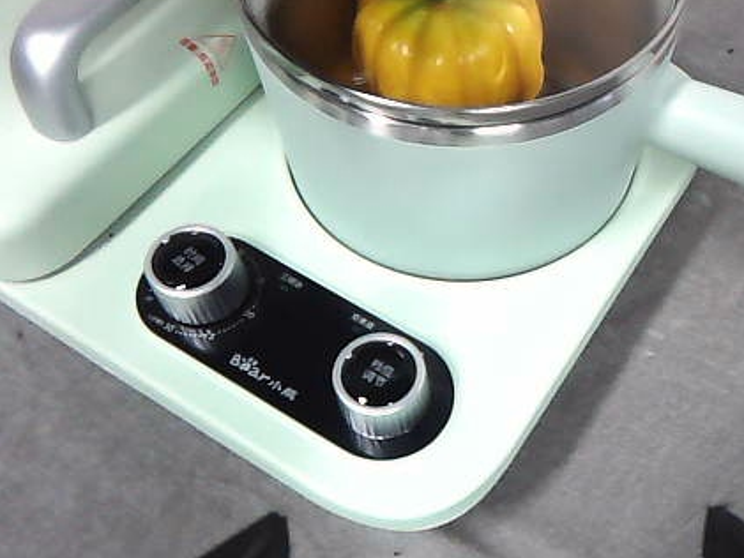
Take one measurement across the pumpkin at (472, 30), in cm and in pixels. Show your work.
True size ≈ 7.8 cm
Opposite edges: (353, 24), (544, 35)
Apparent size = sqrt((544 - 353)^2 + (35 - 24)^2) = 191 px
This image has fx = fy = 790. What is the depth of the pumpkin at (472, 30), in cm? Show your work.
Depth = focal length * true size / apparent size = 790 * 7.8 / 191 = 32.3 cm
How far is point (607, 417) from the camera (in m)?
0.354
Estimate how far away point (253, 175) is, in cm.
34.0
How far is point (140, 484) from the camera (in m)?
0.332
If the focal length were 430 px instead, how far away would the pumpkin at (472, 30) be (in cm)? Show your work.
Depth = focal length * true size / apparent size = 430 * 7.8 / 191 = 17.6 cm
